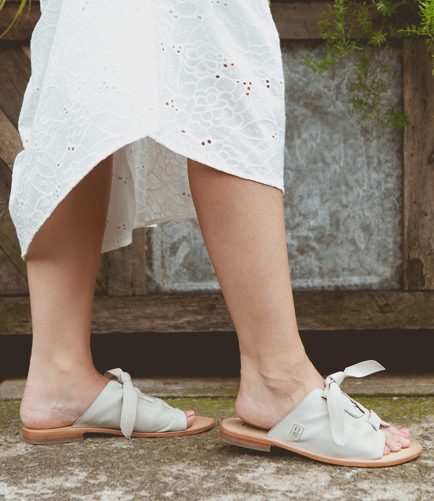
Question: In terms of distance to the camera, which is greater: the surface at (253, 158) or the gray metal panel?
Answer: The gray metal panel

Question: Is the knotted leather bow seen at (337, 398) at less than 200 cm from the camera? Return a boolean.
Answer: True

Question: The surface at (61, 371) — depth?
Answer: Approx. 87.6 cm

